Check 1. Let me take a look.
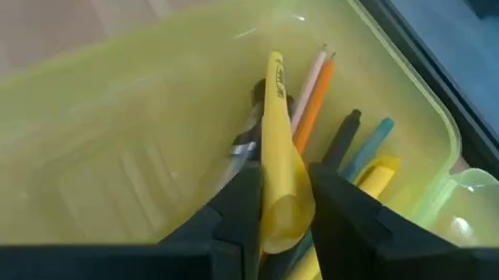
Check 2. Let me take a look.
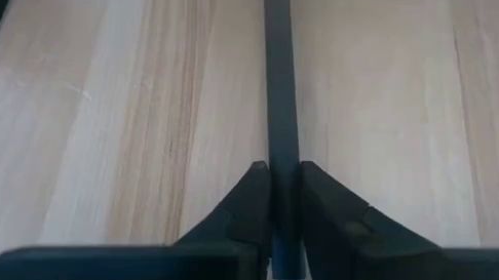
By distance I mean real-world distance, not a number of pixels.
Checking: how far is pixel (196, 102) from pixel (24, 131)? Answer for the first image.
The estimated distance from pixel (24, 131) to pixel (196, 102) is 0.080 m.

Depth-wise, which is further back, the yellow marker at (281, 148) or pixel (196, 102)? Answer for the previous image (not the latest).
Of the yellow marker at (281, 148) and pixel (196, 102), the more distant from the viewpoint is pixel (196, 102).

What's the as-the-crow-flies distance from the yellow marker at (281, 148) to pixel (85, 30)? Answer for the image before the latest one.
The Euclidean distance from the yellow marker at (281, 148) to pixel (85, 30) measures 0.136 m.

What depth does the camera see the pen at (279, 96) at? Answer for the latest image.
The range from the camera to the pen at (279, 96) is 0.113 m.

